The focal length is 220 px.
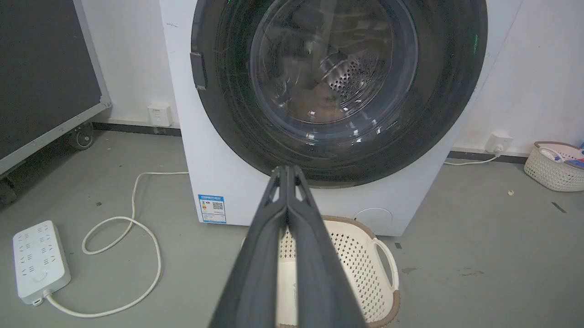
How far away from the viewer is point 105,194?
0.774 meters

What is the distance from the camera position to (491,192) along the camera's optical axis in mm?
942

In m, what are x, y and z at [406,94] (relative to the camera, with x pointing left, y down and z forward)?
(-0.227, -0.127, 0.430)

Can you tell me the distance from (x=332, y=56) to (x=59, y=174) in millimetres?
1107

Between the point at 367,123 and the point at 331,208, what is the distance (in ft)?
0.833

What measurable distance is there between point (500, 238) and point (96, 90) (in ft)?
5.643

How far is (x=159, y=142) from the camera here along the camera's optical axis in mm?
1084

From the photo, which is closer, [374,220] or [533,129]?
[374,220]

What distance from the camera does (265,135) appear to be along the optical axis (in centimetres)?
47.3

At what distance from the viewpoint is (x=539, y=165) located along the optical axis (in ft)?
3.387

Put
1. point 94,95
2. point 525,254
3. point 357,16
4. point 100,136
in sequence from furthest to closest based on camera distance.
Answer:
point 100,136 → point 94,95 → point 525,254 → point 357,16

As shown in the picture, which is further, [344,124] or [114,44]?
[114,44]

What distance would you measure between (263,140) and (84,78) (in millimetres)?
956

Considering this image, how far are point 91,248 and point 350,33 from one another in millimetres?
846

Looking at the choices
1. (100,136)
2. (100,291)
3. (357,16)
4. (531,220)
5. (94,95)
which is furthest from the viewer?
(100,136)

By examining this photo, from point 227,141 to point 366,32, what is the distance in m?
0.344

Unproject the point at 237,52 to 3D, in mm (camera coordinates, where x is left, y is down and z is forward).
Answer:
(95, -193, 399)

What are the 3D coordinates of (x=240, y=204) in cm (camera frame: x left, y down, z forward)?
(13.8, 12.6, 61.5)

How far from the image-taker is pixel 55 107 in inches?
30.62

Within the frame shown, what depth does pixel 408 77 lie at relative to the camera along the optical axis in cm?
42.2

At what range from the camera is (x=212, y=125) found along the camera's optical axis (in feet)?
1.588

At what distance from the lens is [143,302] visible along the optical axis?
1.640ft
